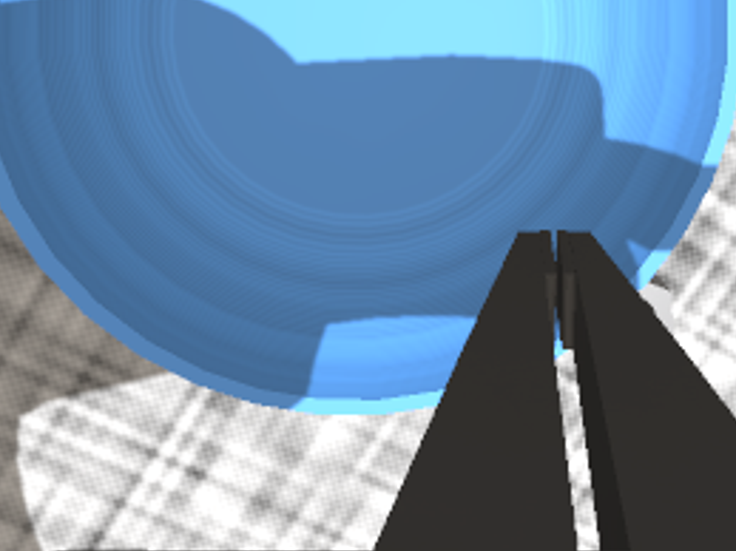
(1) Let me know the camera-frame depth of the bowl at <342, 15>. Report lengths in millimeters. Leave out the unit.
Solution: 192
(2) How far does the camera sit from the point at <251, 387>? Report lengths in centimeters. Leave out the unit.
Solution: 19.0
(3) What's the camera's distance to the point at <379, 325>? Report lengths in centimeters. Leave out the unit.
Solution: 20.3
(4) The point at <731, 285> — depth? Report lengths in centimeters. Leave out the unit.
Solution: 22.3
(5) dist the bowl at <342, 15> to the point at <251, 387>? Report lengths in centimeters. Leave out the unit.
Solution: 6.8
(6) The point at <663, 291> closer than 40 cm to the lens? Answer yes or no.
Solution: yes
